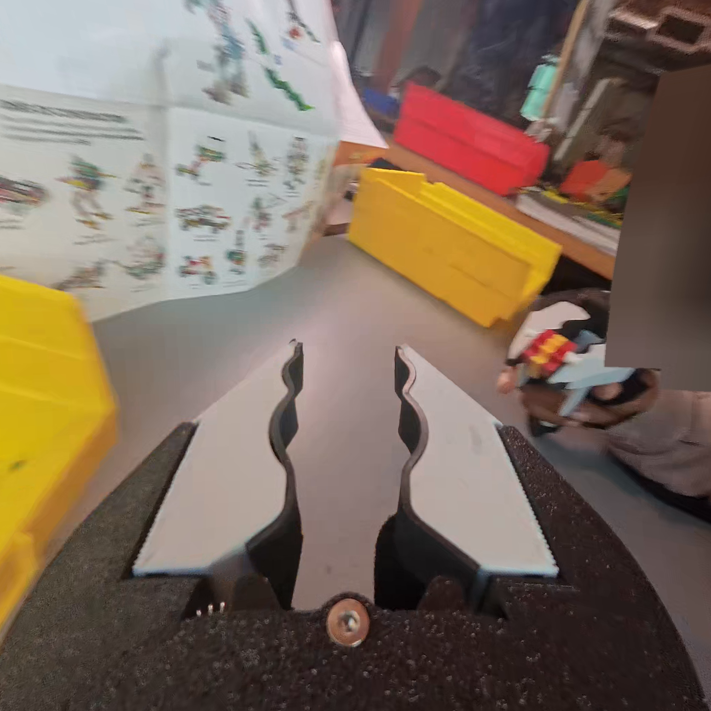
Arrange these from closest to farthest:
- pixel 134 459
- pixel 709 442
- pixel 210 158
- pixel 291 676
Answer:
pixel 291 676
pixel 134 459
pixel 210 158
pixel 709 442

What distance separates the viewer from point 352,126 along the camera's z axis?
46.9 centimetres

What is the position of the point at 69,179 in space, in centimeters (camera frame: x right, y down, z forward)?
(-16.7, -10.0, 22.5)

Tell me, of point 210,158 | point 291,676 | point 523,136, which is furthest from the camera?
point 523,136

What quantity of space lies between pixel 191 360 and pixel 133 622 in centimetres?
25.6

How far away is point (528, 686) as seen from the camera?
0.139 feet

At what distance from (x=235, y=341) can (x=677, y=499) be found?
1.436 feet

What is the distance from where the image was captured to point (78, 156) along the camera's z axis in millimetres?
223

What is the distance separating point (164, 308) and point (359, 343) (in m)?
0.18

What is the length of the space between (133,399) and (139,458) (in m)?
0.05

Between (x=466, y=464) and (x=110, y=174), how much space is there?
276mm

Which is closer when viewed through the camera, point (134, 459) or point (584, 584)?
point (584, 584)

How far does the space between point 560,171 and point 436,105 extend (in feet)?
15.75

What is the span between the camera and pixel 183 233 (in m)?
0.31

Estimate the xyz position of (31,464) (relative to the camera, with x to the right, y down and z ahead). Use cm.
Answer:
(-12.6, 4.3, 14.0)

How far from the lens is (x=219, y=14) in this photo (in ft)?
0.91

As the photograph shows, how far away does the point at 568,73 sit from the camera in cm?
98.9

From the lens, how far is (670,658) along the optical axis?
4.9cm

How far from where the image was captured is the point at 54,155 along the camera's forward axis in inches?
8.39

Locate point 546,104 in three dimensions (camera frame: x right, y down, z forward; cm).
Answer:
(46.6, -60.7, 97.6)

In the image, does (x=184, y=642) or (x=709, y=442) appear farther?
(x=709, y=442)

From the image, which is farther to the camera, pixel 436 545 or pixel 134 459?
pixel 134 459

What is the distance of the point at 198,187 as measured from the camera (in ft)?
0.99
